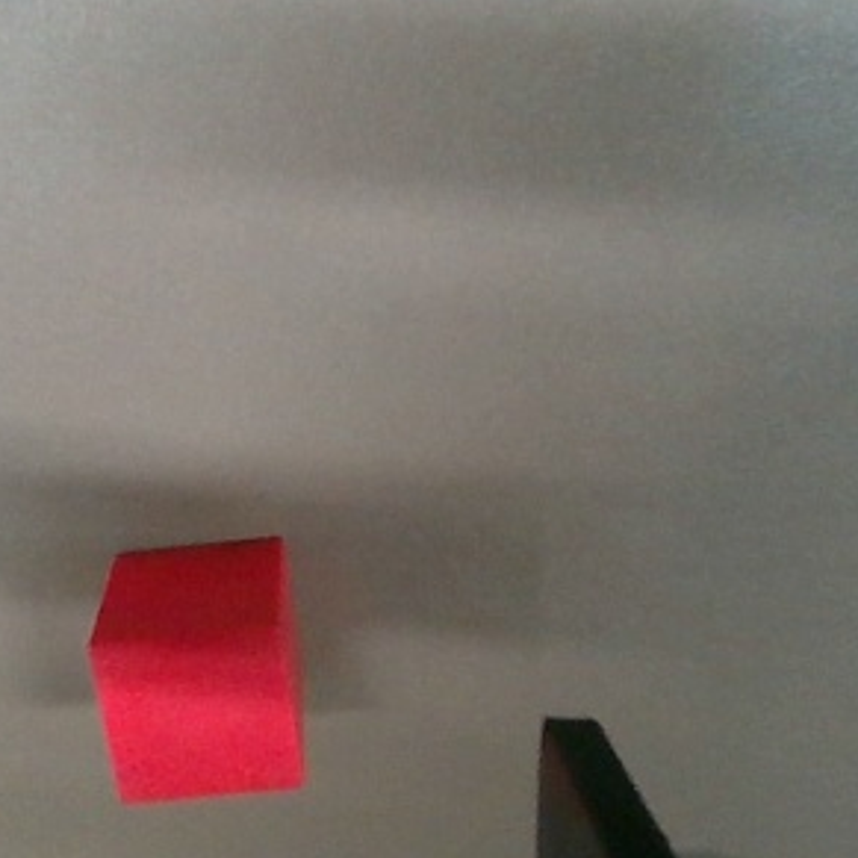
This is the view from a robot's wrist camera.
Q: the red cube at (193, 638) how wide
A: Approximately 3.3 cm.
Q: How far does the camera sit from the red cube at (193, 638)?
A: The red cube at (193, 638) sits about 19.1 cm away.
